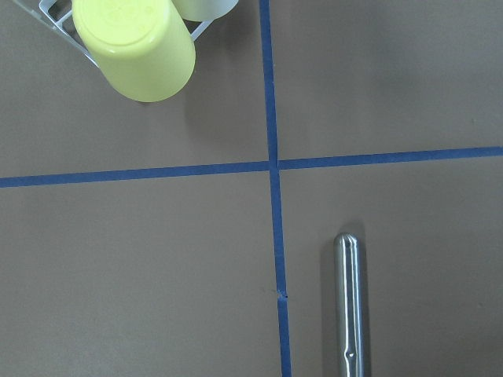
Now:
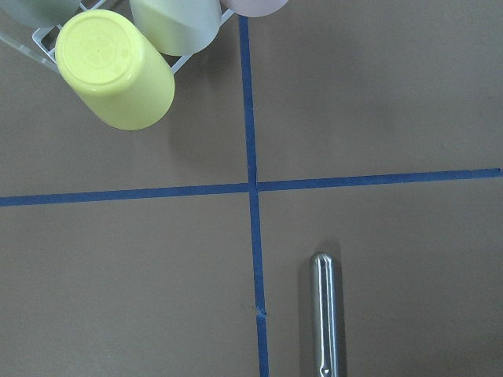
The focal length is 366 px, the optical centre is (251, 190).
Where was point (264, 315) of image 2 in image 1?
[285, 298]
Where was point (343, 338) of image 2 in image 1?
[368, 321]
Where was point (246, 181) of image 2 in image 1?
[266, 158]
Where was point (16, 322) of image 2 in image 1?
[27, 307]
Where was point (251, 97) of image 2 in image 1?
[271, 70]
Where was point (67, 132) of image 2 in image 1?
[78, 108]
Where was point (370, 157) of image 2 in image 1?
[397, 133]
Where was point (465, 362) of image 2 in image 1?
[492, 345]
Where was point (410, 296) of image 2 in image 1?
[437, 278]
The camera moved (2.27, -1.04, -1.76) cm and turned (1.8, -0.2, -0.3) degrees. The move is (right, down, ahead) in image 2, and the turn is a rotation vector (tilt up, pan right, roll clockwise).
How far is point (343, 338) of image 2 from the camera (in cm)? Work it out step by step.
Match in image 1: (368, 321)
Lens distortion: small
Without the rotation = (368, 321) rotated by (-1.8, 0.2, 0.3) degrees = (370, 335)
Disparity in x = 370 − 343 = 27 px
Pixels from centre = 370 − 251 = 119 px
Depth = (focal length × move right − pixels from centre × move ahead) ÷ disparity = (366 × 2.27 − 119 × (-1.76)) ÷ 27 = (830.82 − (-209.44)) ÷ 27 = 1040.26 ÷ 27 = 38.5 cm
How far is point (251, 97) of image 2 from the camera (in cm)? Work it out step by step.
Match in image 1: (271, 70)
Lens distortion: small
Without the rotation = (271, 70) rotated by (-1.8, 0.2, 0.3) degrees = (273, 83)
Disparity in x = 273 − 251 = 22 px
Pixels from centre = 273 − 251 = 22 px
Depth = (focal length × move right − pixels from centre × move ahead) ÷ disparity = (366 × 2.27 − 22 × (-1.76)) ÷ 22 = (830.82 − (-38.72)) ÷ 22 = 869.54 ÷ 22 = 39.5 cm
